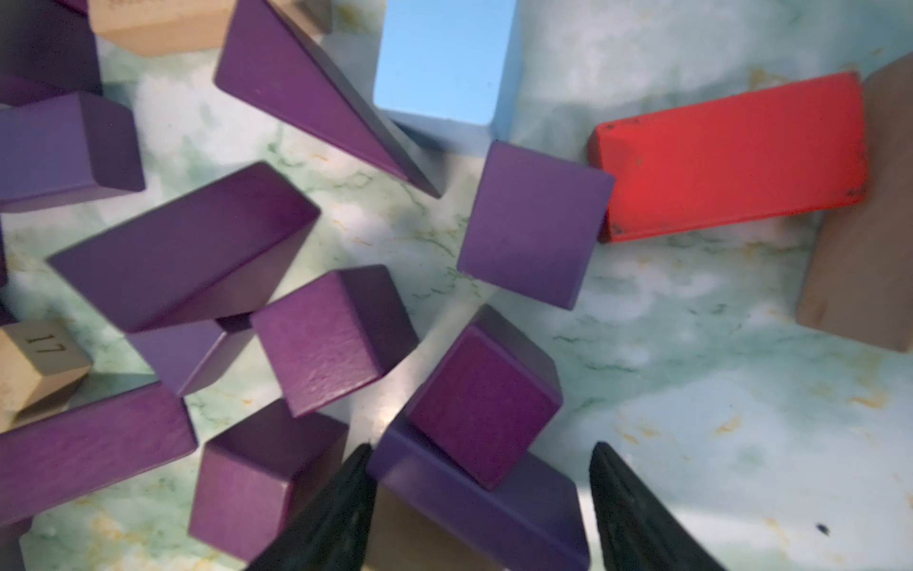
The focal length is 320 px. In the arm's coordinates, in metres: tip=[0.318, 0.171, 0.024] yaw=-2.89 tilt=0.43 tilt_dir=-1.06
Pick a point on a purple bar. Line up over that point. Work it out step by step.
Purple bar: pixel (493, 509)
Going straight down, the gripper lands at: (476, 460)
Gap right in the image ≈ 0.006 m
Gap up in the image ≈ -0.005 m
Image right, in the arm's axes = (cos(yaw), sin(yaw)) = (cos(-2.89), sin(-2.89)) = (-0.969, -0.249)
Image up, in the arm's axes = (-sin(yaw), cos(yaw)) = (0.249, -0.969)
Move = gap right × image right + gap up × image up = 0.006 × (-0.969, -0.249) + (-0.005) × (0.249, -0.969) = (-0.007, 0.003) m
Goal = tip + move = (0.318, 0.171) + (-0.007, 0.003) = (0.311, 0.174) m
Length of the move = √((-0.007)² + 0.003²) = 0.008 m
Already lined up (within 0.02 m)? 0.008 < 0.02, so yes
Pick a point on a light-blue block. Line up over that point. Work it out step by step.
Light-blue block: pixel (445, 60)
Going straight down, the gripper lands at: (476, 460)
Gap right in the image ≈ -0.006 m
Gap up in the image ≈ 0.100 m
Image right, in the arm's axes = (cos(yaw), sin(yaw)) = (cos(-2.89), sin(-2.89)) = (-0.969, -0.249)
Image up, in the arm's axes = (-sin(yaw), cos(yaw)) = (0.249, -0.969)
Move = gap right × image right + gap up × image up = -0.006 × (-0.969, -0.249) + 0.100 × (0.249, -0.969) = (0.031, -0.095) m
Goal = tip + move = (0.318, 0.171) + (0.031, -0.095) = (0.349, 0.076) m
Length of the move = √(0.031² + (-0.095)²) = 0.100 m
Already lined up (within 0.02 m)? 0.100 ≥ 0.02, so no
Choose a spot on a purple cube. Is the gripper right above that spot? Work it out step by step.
Purple cube: pixel (484, 405)
Going straight down, the gripper lands at: (476, 460)
Gap right in the image ≈ 0.003 m
Gap up in the image ≈ 0.021 m
Image right, in the arm's axes = (cos(yaw), sin(yaw)) = (cos(-2.89), sin(-2.89)) = (-0.969, -0.249)
Image up, in the arm's axes = (-sin(yaw), cos(yaw)) = (0.249, -0.969)
Move = gap right × image right + gap up × image up = 0.003 × (-0.969, -0.249) + 0.021 × (0.249, -0.969) = (0.002, -0.021) m
Goal = tip + move = (0.318, 0.171) + (0.002, -0.021) = (0.320, 0.150) m
Length of the move = √(0.002² + (-0.021)²) = 0.021 m
Lined up (within 0.02 m)? 0.021 ≥ 0.02, so no
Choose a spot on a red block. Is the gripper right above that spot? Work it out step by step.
Red block: pixel (731, 158)
Going straight down, the gripper lands at: (476, 460)
Gap right in the image ≈ 0.066 m
Gap up in the image ≈ 0.081 m
Image right, in the arm's axes = (cos(yaw), sin(yaw)) = (cos(-2.89), sin(-2.89)) = (-0.969, -0.249)
Image up, in the arm's axes = (-sin(yaw), cos(yaw)) = (0.249, -0.969)
Move = gap right × image right + gap up × image up = 0.066 × (-0.969, -0.249) + 0.081 × (0.249, -0.969) = (-0.044, -0.095) m
Goal = tip + move = (0.318, 0.171) + (-0.044, -0.095) = (0.274, 0.076) m
Length of the move = √((-0.044)² + (-0.095)²) = 0.105 m
Lined up (within 0.02 m)? 0.105 ≥ 0.02, so no
